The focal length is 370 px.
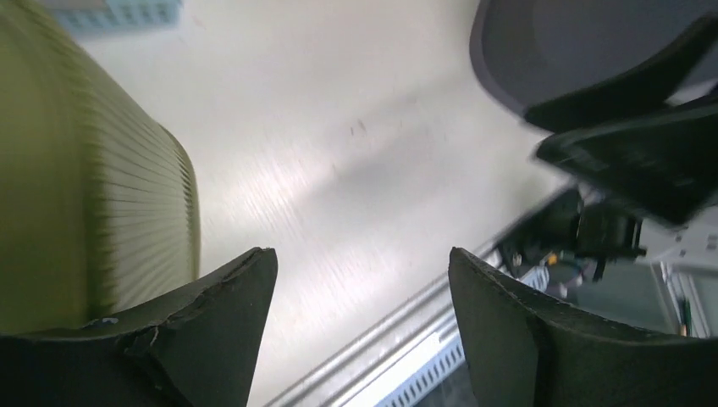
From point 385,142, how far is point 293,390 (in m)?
0.33

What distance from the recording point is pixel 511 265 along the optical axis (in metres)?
0.56

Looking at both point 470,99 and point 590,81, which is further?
point 470,99

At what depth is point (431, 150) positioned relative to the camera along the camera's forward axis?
50.6cm

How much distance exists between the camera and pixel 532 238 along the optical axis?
0.58m

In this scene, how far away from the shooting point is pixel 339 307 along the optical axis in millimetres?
458

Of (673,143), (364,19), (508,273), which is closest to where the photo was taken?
(673,143)

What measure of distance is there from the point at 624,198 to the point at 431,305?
35.3 centimetres

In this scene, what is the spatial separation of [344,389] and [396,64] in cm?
42.8

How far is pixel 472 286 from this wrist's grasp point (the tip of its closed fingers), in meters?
0.05

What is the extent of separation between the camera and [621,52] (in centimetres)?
40.6

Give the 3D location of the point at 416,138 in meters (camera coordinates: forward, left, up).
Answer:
(0.496, -0.069, 0.107)

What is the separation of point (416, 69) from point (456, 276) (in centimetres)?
42.6

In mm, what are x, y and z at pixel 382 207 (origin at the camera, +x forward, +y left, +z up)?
(478, -22, 13)

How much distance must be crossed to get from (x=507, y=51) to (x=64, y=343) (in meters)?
0.58

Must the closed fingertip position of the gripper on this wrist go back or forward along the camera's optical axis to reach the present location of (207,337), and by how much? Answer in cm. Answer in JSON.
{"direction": "back", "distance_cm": 6.4}

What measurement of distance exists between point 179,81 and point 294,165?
14.8 centimetres

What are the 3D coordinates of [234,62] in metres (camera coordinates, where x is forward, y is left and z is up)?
(0.402, 0.147, 0.174)

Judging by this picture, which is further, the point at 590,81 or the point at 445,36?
the point at 445,36

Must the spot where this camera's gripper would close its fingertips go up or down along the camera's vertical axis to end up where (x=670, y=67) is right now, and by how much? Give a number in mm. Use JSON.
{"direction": "up", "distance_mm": 115}

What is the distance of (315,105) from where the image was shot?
43.9 cm

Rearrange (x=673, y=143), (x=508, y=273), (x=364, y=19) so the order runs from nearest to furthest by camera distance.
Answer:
(x=673, y=143)
(x=364, y=19)
(x=508, y=273)

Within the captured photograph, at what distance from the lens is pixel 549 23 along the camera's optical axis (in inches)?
18.17

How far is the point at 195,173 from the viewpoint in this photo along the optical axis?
1.264 ft

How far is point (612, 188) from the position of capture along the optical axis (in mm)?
191

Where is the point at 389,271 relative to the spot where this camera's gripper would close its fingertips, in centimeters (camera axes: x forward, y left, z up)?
(33.6, -3.4, -5.3)

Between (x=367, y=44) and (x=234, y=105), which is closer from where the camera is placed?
(x=234, y=105)
